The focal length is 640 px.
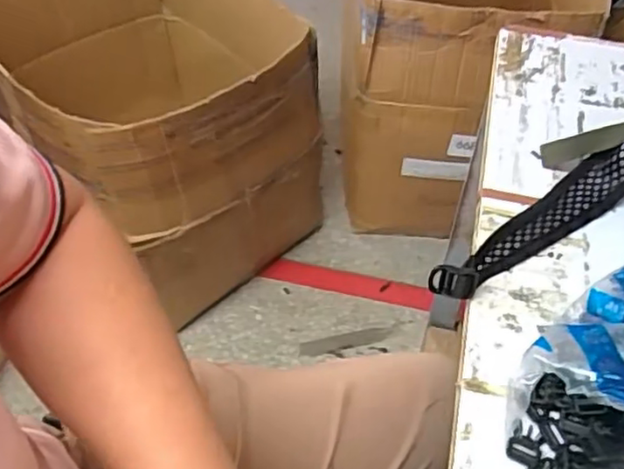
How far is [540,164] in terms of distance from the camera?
58.2cm

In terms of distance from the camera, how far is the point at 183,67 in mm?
1595

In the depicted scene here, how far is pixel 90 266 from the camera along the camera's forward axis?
0.34 meters

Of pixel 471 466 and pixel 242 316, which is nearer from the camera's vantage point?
pixel 471 466

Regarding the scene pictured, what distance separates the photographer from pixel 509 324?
1.557ft

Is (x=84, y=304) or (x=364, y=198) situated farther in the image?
(x=364, y=198)

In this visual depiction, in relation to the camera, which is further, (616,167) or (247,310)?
(247,310)

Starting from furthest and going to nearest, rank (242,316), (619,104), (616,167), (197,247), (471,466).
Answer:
(242,316), (197,247), (619,104), (616,167), (471,466)

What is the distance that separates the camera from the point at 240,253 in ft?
4.21

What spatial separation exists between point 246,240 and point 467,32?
55.7 cm

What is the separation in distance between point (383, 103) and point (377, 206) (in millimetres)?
273

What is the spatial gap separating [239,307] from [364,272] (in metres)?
0.28

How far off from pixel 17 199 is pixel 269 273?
1104 mm

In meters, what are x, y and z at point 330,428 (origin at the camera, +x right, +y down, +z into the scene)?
(0.015, 0.156, 0.510)

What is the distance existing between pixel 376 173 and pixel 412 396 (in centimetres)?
83.0

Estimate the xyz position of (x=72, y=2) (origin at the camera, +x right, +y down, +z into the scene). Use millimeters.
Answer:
(-486, -473, 1341)

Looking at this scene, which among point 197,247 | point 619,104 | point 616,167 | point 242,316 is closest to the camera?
point 616,167

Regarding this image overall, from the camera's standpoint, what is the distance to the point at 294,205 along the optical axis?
50.46 inches

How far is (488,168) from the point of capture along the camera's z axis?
0.58 m

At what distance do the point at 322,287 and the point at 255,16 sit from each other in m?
0.57

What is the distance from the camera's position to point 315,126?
1.20 meters

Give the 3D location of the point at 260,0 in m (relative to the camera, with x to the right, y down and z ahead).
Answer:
(-0.097, -0.447, 1.238)

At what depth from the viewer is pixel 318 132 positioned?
1.21 meters
